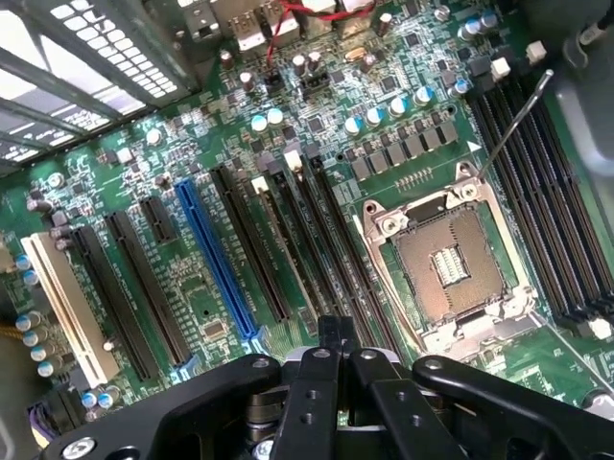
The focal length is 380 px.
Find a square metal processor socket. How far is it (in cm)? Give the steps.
Location: (447, 264)
Opposite edges: (421, 197), (482, 344)
Size in pixels = √((482 - 421)² + (344 - 197)²) = 159 px
Real size ≈ 8.8 cm
Distance = focal length × real size / size in pixels = 380 × 8.8 / 159 = 21.0 cm
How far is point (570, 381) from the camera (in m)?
0.21
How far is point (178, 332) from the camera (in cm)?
20.7
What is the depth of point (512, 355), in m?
0.21
